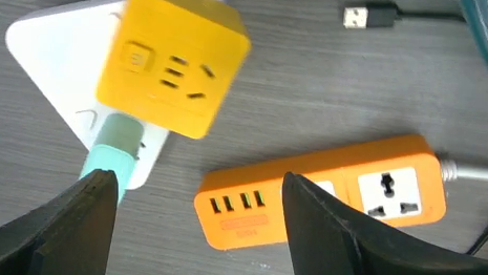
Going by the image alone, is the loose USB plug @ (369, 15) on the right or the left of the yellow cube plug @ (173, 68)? Right
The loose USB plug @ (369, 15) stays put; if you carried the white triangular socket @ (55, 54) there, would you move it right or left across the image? Right
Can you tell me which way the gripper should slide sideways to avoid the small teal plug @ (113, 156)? Right
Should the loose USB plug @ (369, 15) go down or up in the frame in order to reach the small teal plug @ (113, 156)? Down
